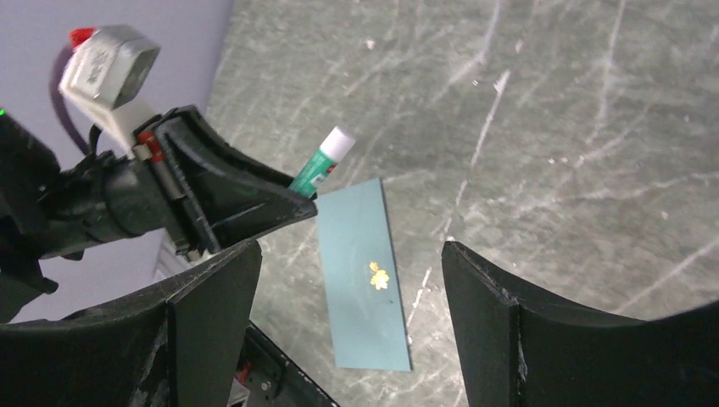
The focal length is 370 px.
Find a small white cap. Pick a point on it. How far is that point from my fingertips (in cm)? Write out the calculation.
Where the fingertips would meet: at (351, 248), depth: about 14.9 cm
Small white cap: at (337, 143), depth: about 27.2 cm
Forward = object depth - fingertip depth = 27.2 - 14.9 = 12.3 cm
Right of the fingertips: about -1.5 cm
Down from the fingertips: about -6.1 cm
Straight-line distance = sqrt(forward^2 + right^2 + down^2) = sqrt(12.3^2 + (-1.5)^2 + (-6.1)^2) = 13.8 cm
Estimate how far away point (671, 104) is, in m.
0.28
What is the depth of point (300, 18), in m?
0.53
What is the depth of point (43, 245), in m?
0.25
